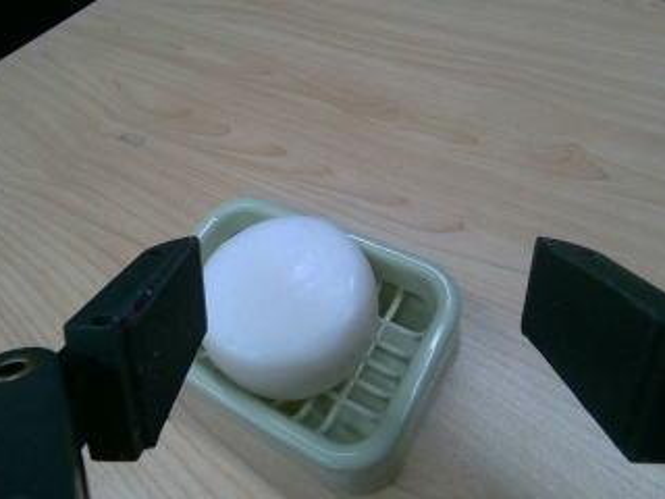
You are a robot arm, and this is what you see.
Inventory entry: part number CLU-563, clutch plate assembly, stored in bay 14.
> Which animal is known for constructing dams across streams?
The beaver is known for constructing dams across streams.
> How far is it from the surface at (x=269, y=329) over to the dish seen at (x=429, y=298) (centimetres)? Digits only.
6.3
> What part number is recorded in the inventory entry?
CLU-563
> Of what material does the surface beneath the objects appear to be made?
Light-coloured wood or wood laminate
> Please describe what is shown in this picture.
A rounded white bar that resembles soap rests in a pale green slatted dish on a light wood-grain surface, with black gripper fingers visible on either side.
